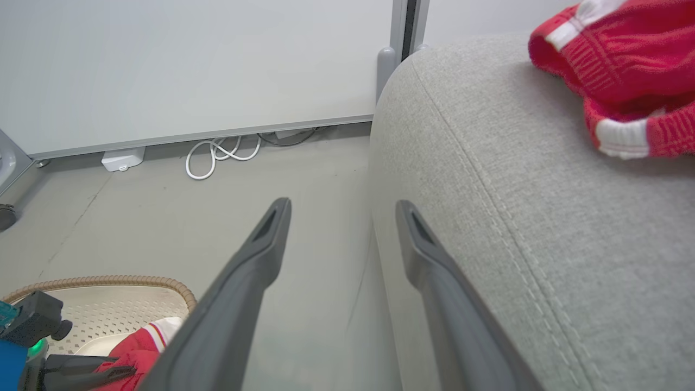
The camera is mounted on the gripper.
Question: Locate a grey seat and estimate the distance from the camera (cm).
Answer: (488,190), 15.5 centimetres

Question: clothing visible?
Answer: yes

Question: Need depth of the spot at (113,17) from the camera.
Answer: 46.2 centimetres

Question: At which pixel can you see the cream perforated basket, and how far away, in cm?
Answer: (108,282), 32.0 centimetres

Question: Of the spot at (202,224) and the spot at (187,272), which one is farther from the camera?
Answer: the spot at (202,224)

